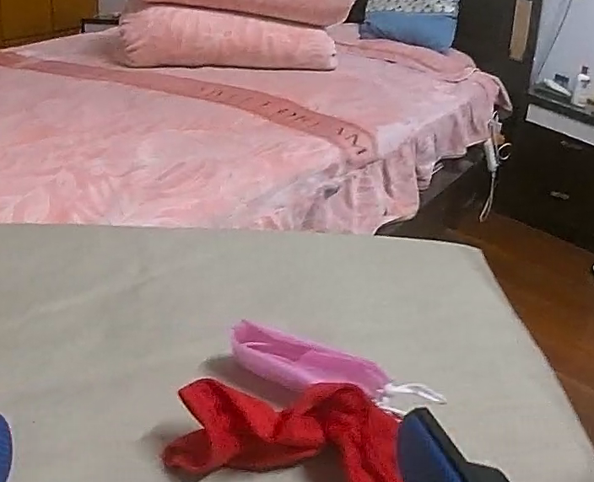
Depth estimate for pixel (54, 329), please. In centimeters, please. Answer: Maybe 30.7 cm.
Okay, pixel (455, 222) versus pixel (41, 304): which one's closer to the camera? Answer: Pixel (41, 304).
Check which of pixel (480, 325) and pixel (551, 192) is farther from the camera. Answer: That would be pixel (551, 192).
